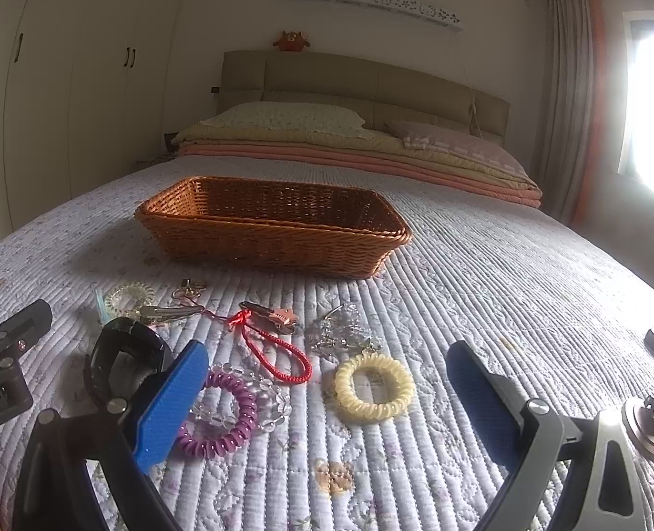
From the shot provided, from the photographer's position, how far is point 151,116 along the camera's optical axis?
1.55 m

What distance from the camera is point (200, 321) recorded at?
221 mm

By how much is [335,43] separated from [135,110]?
4.421 feet

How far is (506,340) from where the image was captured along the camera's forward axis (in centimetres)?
24.6

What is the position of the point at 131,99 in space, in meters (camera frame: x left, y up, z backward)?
(1.200, 1.015, -1.286)

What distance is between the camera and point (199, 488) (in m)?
0.11

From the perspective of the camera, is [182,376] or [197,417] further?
[197,417]

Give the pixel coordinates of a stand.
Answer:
(647, 430)

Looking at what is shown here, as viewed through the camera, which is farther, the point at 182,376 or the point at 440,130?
the point at 440,130

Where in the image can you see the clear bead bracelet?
(269,398)

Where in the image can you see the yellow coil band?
(372, 393)

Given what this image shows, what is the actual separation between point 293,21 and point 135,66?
3.449 feet

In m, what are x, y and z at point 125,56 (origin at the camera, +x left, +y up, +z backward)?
(1.173, 1.208, -1.062)

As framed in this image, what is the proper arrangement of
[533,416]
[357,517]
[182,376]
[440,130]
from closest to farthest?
1. [533,416]
2. [182,376]
3. [357,517]
4. [440,130]

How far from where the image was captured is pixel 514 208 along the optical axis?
3.446 feet

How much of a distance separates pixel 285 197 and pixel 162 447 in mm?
385

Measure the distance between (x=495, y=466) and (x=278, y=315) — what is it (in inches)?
7.79

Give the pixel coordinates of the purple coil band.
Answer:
[219, 414]

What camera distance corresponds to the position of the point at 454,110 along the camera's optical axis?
1.56 m

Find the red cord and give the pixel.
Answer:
(278, 351)

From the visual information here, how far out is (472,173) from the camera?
116.8 centimetres

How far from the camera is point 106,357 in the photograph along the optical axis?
148mm
